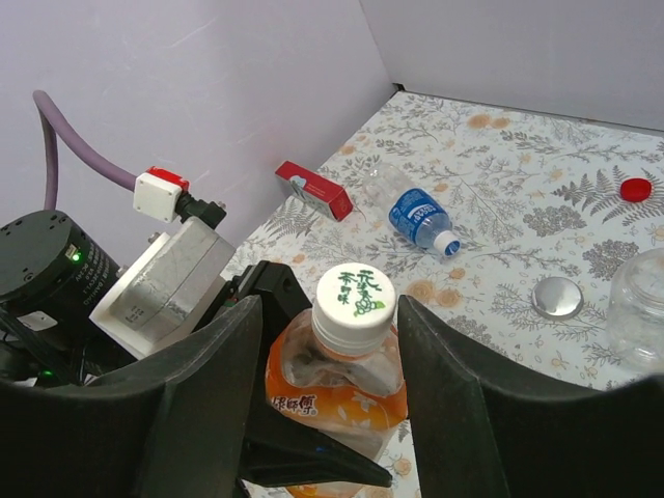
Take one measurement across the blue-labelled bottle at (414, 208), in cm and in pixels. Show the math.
Physical span ≈ 6.7 cm
Edges: (395, 228), (428, 195)
Span in the image = √((428 - 395)² + (228 - 195)²) = 47 px
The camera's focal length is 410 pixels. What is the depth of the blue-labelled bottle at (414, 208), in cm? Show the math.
Depth = focal length · physical span / span in the image = 410 · 6.7 / 47 = 58.4 cm
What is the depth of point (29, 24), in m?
0.52
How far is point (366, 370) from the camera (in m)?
0.17
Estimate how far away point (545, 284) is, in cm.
48.1
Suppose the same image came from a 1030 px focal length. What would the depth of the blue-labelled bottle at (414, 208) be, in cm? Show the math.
Depth = focal length · physical span / span in the image = 1030 · 6.7 / 47 = 146.8 cm
